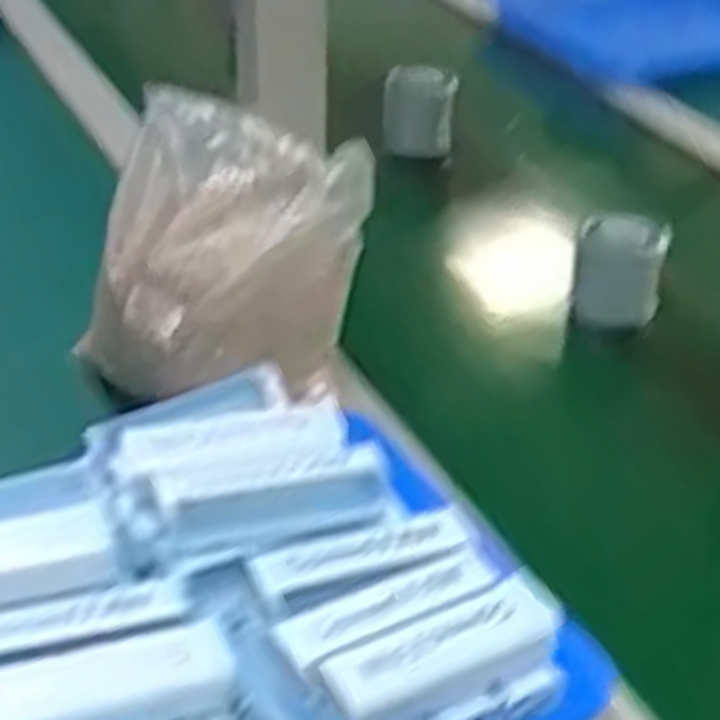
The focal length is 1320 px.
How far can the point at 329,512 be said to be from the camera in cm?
59.2

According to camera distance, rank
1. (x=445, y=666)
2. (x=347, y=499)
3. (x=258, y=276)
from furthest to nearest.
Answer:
(x=258, y=276) → (x=347, y=499) → (x=445, y=666)

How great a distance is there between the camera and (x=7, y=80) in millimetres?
1338

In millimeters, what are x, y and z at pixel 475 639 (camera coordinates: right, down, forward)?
(48, 115, 539)

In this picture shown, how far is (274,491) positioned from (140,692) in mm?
112

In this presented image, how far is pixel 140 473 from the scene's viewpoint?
23.59 inches

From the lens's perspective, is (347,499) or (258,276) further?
(258,276)

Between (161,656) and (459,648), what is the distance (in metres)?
0.120

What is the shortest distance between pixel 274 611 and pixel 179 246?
0.241 metres

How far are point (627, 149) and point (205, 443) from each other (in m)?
1.233

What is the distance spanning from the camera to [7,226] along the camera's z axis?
1.434 metres

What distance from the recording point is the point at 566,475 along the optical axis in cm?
131.5

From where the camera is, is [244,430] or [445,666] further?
[244,430]

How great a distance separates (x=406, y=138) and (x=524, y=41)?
358mm

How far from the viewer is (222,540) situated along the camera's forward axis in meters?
0.582

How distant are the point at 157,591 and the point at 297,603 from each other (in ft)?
0.197

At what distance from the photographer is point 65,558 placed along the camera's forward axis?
0.552 m

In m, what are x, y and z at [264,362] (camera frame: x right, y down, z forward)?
(-0.049, 0.001, 0.690)

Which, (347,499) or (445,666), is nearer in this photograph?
(445,666)

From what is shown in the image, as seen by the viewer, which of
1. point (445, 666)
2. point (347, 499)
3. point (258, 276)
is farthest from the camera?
point (258, 276)

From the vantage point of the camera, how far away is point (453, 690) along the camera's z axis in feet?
1.753

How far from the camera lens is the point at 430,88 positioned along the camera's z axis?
1.065m

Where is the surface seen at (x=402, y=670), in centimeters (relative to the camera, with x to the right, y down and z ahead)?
(1.7, 12.3, 52.1)
